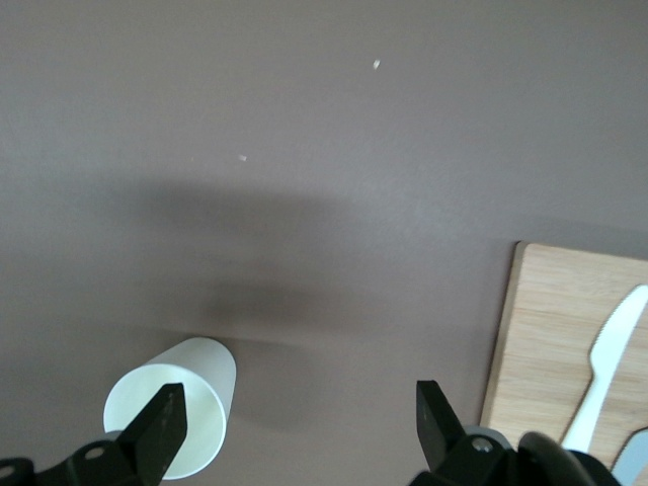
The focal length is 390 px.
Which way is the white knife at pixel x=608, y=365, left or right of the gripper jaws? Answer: right
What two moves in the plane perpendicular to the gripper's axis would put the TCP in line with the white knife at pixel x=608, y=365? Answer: 234 millimetres to the right, 51 millimetres down
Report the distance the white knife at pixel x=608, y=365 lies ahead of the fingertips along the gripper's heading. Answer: 134 millimetres
